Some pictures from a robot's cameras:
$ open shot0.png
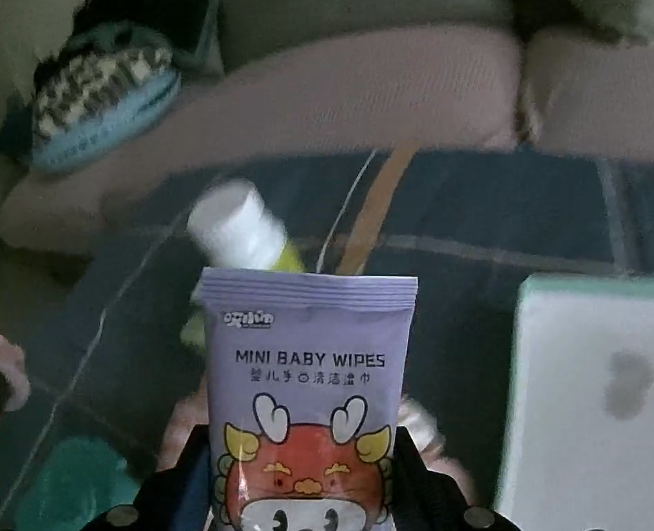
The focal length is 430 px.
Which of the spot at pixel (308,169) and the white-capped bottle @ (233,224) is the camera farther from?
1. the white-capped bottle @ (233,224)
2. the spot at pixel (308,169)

2

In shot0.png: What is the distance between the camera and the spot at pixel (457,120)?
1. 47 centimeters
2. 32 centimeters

1

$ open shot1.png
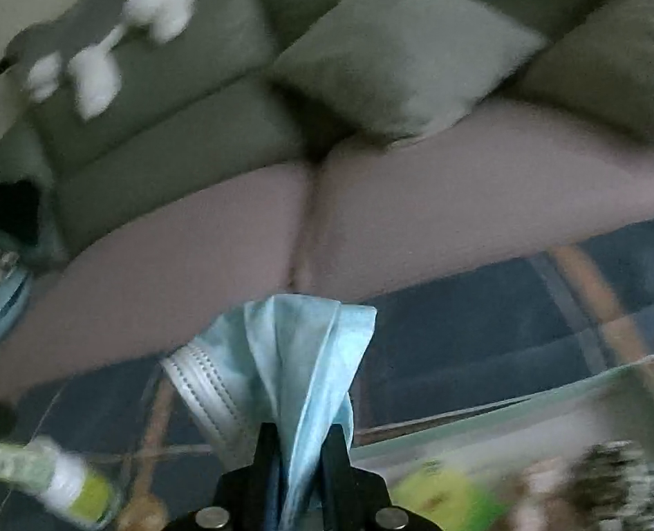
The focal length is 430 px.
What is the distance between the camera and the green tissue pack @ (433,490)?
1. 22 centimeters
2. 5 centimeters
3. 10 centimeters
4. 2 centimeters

1

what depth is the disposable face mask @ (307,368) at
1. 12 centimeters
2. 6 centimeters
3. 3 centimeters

1

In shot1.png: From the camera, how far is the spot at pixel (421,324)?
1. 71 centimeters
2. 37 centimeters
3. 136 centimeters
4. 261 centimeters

2

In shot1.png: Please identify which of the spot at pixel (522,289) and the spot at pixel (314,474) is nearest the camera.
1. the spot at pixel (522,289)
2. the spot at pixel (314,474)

2

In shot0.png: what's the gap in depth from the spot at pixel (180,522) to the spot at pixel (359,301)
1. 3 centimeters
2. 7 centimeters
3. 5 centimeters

1

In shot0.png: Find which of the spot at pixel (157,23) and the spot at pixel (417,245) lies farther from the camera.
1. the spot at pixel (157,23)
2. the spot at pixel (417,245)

1

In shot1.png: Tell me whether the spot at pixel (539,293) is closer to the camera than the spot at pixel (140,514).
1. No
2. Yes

1

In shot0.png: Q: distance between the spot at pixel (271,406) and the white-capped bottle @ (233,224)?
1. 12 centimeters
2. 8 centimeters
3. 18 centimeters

3

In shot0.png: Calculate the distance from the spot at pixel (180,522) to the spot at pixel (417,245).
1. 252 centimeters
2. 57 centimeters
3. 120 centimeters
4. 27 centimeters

4

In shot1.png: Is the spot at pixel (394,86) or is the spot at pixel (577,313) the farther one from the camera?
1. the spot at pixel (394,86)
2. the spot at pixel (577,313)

1

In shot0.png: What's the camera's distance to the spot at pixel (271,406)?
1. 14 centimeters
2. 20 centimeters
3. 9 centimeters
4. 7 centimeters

3

